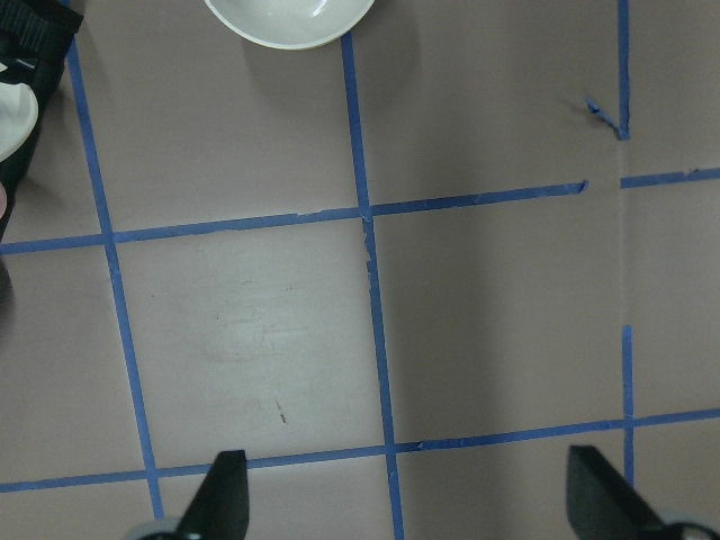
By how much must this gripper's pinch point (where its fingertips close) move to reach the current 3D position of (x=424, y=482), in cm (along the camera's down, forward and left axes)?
(15.7, 37.2, -5.0)

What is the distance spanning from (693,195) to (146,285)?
51.9 centimetres

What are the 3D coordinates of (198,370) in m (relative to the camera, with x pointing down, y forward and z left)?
(0.096, 0.508, 0.160)

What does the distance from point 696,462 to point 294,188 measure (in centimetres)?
49.3

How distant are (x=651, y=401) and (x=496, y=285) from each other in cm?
20.1

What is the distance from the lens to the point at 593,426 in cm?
52.5

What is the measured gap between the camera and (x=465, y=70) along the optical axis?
465mm

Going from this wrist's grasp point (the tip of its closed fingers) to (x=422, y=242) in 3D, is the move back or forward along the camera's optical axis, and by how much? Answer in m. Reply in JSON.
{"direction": "forward", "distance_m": 0.330}

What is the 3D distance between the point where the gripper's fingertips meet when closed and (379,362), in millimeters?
351

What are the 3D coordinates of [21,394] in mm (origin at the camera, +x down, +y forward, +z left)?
(120, 509, 334)

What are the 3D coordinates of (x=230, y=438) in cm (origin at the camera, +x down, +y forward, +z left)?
(16.6, 52.1, 13.3)

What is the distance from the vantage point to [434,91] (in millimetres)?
467

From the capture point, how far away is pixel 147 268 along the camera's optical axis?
490mm

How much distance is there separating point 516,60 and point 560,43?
41 millimetres

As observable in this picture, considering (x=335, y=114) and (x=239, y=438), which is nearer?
(x=335, y=114)

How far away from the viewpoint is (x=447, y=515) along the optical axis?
21.24 inches

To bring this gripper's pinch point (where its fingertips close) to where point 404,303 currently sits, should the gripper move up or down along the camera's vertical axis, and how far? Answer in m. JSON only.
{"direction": "up", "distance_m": 0.028}

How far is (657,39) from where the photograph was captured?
0.462m

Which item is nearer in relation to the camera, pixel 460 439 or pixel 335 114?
pixel 335 114

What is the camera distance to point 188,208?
18.95 inches

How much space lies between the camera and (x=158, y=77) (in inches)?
18.13

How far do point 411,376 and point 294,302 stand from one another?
13.6 cm

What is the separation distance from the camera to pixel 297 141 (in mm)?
473

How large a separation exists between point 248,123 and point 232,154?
1.24 inches
